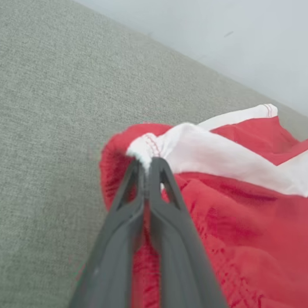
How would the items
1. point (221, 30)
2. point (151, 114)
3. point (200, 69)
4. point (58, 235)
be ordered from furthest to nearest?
point (221, 30) → point (200, 69) → point (151, 114) → point (58, 235)

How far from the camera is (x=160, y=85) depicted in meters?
0.267

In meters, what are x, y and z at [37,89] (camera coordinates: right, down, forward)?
(-0.076, -0.042, 0.182)

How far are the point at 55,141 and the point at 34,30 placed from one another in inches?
4.28

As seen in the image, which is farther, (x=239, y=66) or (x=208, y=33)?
(x=239, y=66)

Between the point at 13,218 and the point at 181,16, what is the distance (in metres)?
0.424

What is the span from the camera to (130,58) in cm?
26.8

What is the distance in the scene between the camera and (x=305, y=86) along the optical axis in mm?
575

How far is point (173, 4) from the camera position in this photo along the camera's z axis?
43.9 centimetres

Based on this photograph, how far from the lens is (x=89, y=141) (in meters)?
0.179

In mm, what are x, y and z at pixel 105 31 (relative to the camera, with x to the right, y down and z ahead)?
(-48, -121, 277)

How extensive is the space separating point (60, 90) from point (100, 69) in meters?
0.051

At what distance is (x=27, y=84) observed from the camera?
18.0 centimetres

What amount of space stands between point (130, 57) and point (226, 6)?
26.4 centimetres

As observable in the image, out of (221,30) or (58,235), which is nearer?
(58,235)

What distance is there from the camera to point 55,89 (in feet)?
0.623

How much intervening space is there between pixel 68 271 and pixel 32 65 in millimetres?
140

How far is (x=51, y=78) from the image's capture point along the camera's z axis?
0.194m

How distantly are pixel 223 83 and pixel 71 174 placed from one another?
0.261 metres

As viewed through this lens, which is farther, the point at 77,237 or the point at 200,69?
the point at 200,69

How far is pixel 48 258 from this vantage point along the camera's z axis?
13.0cm

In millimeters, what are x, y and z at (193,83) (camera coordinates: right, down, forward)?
(44, -77, 309)

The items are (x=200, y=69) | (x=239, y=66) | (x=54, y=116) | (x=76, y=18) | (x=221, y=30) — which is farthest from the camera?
(x=239, y=66)
